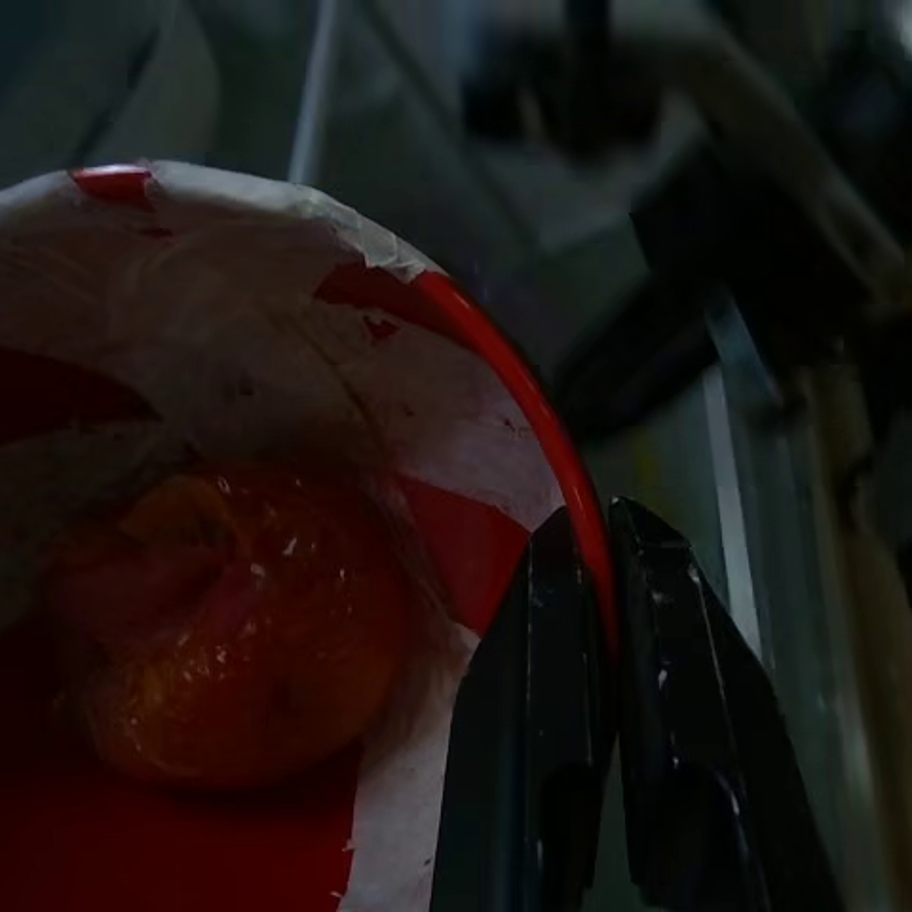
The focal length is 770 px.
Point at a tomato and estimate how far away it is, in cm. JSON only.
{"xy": [228, 626], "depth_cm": 13.0}
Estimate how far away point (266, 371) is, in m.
0.140
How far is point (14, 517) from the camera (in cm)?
13.8
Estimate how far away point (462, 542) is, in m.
0.141
